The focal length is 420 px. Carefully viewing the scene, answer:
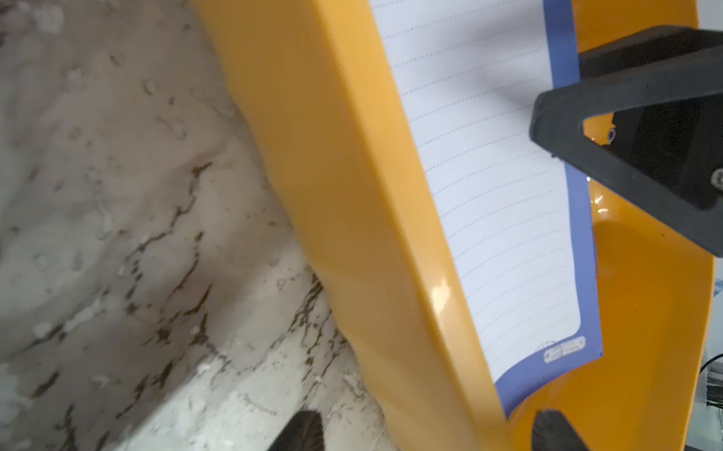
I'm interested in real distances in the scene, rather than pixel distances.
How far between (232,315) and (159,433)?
0.094ft

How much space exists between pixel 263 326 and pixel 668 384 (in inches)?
8.20

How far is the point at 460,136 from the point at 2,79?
0.385ft

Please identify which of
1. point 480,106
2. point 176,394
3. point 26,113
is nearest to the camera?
point 26,113

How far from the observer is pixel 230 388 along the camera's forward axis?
0.124 m

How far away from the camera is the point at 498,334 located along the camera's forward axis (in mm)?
172

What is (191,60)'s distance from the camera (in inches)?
4.36

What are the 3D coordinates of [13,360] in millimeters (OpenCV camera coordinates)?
(-66, 24, 95)

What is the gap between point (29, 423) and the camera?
97 millimetres

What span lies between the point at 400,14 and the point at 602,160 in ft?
0.258

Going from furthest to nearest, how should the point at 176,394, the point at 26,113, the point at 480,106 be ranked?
the point at 480,106, the point at 176,394, the point at 26,113

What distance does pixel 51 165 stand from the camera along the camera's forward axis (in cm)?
9.6

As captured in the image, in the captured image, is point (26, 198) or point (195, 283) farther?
point (195, 283)

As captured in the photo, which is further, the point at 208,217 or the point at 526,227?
the point at 526,227

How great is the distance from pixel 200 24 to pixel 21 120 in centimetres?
4.3

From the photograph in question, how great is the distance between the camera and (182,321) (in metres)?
0.114

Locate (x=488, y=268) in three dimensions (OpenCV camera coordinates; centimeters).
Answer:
(5.0, 1.5, 16.1)

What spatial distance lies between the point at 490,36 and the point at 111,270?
0.130 m

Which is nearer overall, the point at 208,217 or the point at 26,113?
the point at 26,113

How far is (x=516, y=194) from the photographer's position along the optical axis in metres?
0.157

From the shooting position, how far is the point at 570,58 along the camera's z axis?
0.506 ft

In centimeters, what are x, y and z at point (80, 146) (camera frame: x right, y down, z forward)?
(-5.8, -1.6, 9.8)

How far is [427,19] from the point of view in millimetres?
133
